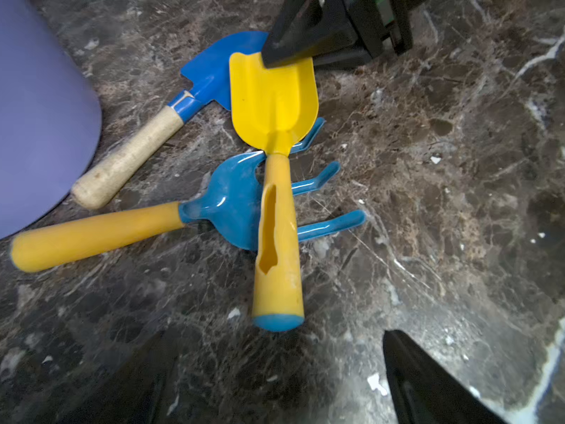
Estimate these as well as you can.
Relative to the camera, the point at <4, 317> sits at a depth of 152 millimetres.
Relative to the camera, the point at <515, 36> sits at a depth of 221 millimetres.
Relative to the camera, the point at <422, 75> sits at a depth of 209 millimetres.
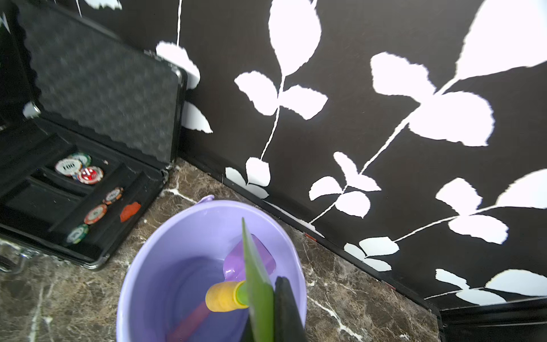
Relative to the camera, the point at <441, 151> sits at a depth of 308 millimetres.
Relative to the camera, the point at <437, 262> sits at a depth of 455 millimetres.
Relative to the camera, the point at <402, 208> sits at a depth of 401 millimetres.
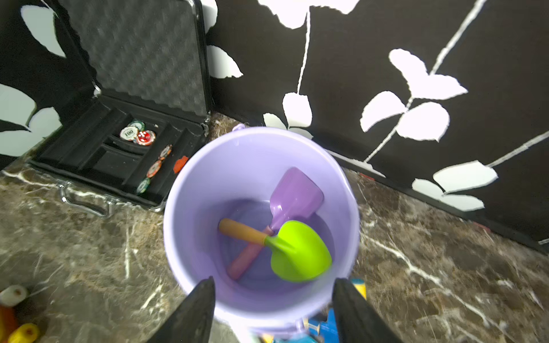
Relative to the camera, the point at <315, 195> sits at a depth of 278 millimetres.
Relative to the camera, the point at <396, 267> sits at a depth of 363 millimetres.
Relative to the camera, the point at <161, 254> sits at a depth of 346 millimetres.
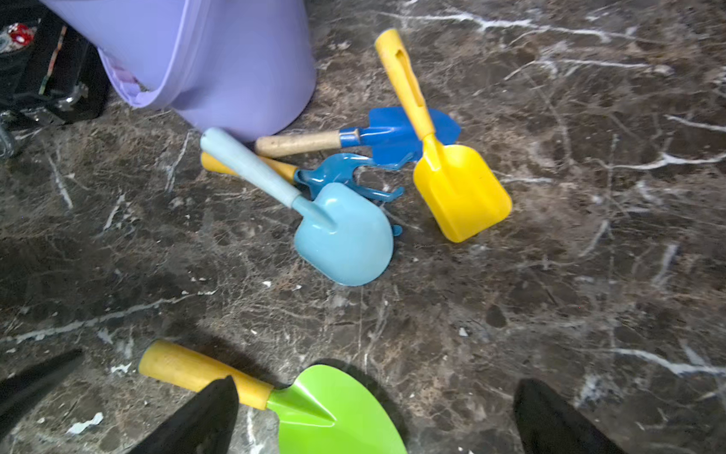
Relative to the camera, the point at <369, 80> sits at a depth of 335 millimetres.
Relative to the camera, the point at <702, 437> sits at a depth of 196 millimetres.
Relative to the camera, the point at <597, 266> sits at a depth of 240 millimetres.
